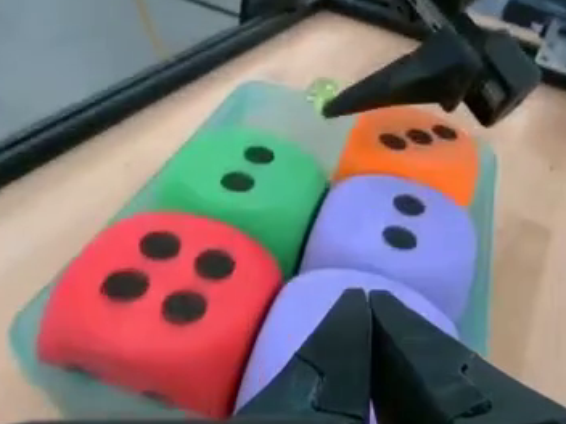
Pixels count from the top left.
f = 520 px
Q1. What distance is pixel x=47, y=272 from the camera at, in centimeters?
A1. It's about 30.4 cm away.

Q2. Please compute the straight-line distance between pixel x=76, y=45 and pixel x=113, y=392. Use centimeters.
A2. Roughly 236.5 cm in a straight line.

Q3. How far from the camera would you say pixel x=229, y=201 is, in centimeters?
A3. Estimated at 23.9 cm.

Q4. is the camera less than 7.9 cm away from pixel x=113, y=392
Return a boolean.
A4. false

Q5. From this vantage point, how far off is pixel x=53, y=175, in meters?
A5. Roughly 0.370 m.

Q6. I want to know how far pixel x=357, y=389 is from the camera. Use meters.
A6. Roughly 0.065 m from the viewpoint.

